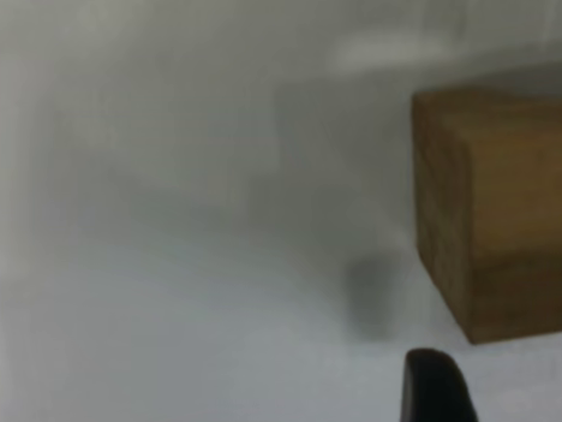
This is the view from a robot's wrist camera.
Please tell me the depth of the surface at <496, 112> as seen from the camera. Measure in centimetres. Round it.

12 cm

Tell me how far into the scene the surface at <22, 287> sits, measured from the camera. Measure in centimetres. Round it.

14 cm

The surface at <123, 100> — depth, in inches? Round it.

5 in

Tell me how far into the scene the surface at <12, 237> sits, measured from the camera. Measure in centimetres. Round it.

14 cm

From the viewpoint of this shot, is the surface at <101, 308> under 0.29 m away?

yep

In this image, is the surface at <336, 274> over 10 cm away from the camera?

yep

